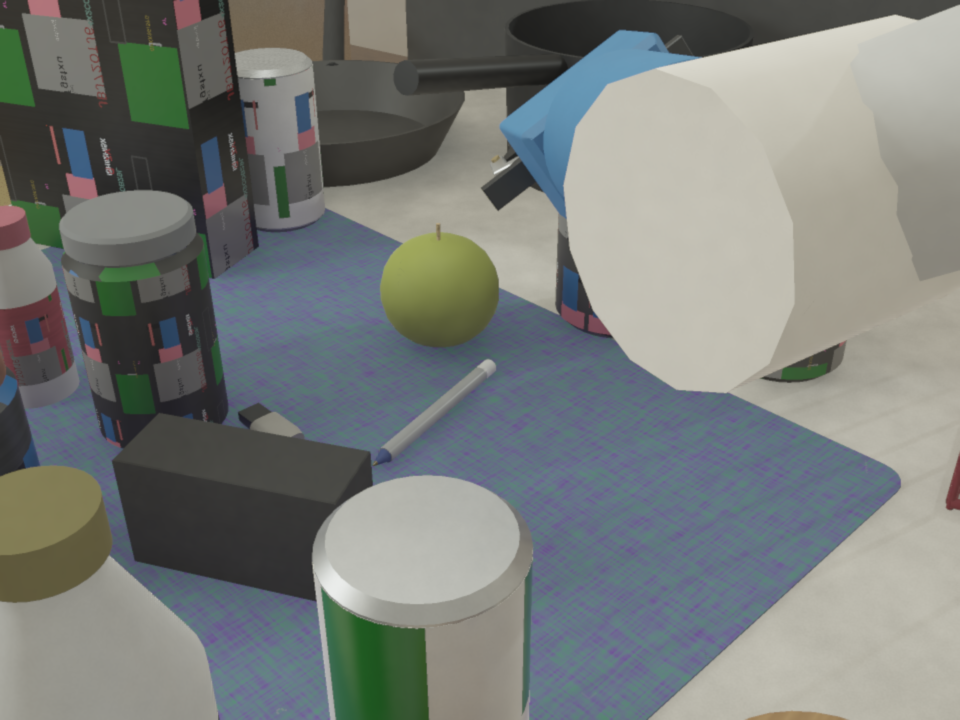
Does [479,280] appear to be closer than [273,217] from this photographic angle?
Yes

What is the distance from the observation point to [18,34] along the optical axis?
0.69 m

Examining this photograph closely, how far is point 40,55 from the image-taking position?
69.5 centimetres

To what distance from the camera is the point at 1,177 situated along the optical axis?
3.37 metres

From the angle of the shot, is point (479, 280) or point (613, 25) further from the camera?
point (613, 25)

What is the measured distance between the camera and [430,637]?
294mm

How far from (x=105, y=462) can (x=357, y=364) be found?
0.15 m

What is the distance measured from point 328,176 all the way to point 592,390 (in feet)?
1.17

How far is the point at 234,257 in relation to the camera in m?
0.75

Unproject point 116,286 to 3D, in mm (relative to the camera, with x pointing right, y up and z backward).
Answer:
(-171, 35, -502)

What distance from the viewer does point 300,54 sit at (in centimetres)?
77.0

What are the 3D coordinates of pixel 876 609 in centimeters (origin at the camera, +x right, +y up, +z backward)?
(17.2, -10.8, -46.1)

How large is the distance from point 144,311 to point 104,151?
25.2 cm

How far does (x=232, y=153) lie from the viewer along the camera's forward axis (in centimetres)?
72.3

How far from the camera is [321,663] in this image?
1.428 ft

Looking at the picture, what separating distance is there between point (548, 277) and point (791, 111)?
1.547 feet

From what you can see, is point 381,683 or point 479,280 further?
point 479,280
